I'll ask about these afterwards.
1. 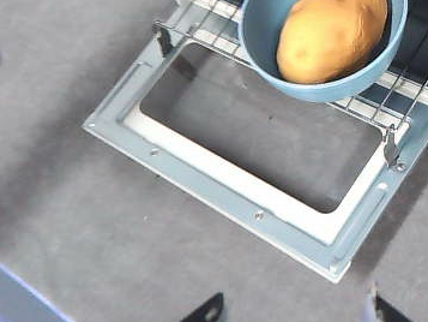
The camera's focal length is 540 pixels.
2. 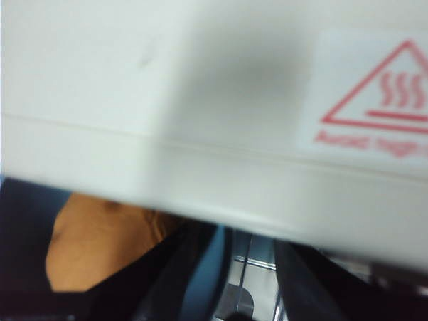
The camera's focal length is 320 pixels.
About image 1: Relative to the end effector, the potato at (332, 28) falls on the right.
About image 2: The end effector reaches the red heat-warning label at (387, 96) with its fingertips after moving 1.0 inches to the right, 2.5 inches up and 2.4 inches back.
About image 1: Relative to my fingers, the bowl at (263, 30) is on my left.
